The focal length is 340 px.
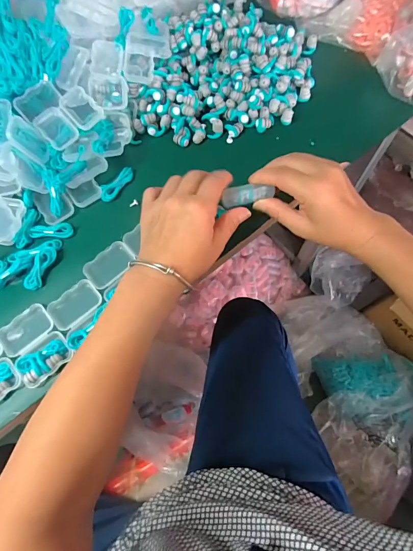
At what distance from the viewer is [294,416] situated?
49.8cm

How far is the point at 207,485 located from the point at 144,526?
3.08 inches

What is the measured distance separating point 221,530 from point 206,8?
0.632m

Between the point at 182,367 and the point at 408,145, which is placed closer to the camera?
the point at 408,145

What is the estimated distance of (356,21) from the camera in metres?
0.491

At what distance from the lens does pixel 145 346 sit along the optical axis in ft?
0.934

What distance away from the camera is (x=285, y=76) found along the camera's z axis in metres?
0.445

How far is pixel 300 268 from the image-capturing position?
106.2 centimetres

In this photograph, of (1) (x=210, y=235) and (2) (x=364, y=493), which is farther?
(2) (x=364, y=493)

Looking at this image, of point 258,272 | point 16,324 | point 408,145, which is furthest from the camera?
point 258,272

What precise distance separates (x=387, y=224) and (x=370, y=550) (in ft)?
0.911

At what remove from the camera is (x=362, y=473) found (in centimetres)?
86.9

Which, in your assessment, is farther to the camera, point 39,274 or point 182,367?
point 182,367

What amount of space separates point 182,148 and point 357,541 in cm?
44.5

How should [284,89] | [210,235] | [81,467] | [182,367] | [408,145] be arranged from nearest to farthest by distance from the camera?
[81,467], [210,235], [284,89], [408,145], [182,367]

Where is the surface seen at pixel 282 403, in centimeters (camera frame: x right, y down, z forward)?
(11.4, 19.1, 51.0)

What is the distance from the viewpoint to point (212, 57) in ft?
1.576

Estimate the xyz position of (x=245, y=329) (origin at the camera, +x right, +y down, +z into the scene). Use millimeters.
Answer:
(66, 92, 580)

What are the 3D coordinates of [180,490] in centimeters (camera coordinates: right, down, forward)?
(-3.0, 24.8, 39.5)

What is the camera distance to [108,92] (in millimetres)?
441

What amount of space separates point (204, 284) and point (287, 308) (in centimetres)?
26.2

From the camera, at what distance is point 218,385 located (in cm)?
54.5

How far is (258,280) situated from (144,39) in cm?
69.4
